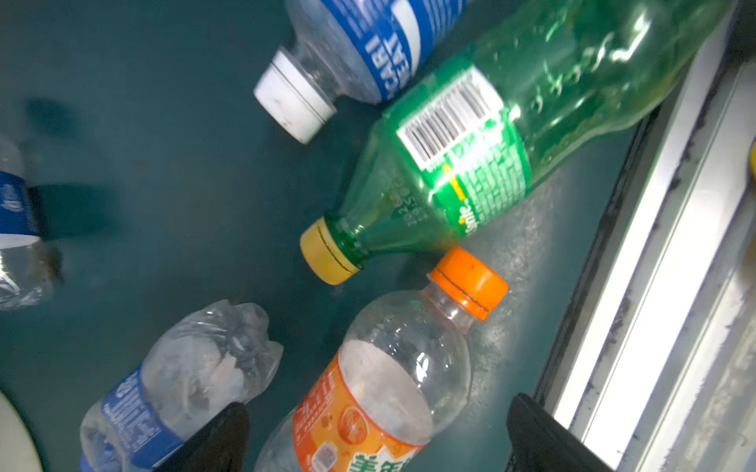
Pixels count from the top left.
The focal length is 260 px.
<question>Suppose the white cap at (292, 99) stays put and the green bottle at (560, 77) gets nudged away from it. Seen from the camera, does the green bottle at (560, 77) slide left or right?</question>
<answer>right</answer>
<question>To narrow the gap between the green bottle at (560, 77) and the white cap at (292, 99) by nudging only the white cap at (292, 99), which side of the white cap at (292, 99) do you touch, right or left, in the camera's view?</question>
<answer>left</answer>
